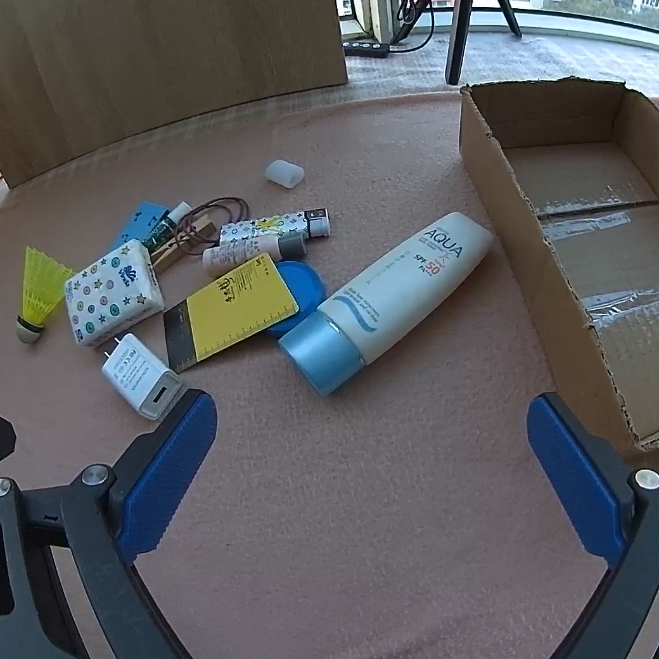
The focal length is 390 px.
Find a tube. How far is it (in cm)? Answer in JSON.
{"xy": [384, 302], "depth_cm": 20.9}
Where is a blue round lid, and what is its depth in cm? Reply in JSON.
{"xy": [299, 276], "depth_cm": 24.1}
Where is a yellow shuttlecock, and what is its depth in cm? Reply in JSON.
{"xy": [45, 276], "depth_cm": 24.9}
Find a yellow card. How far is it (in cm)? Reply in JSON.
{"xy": [246, 299], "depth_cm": 23.5}
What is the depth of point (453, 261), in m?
0.224
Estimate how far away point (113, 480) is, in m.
0.062
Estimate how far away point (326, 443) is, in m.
0.198
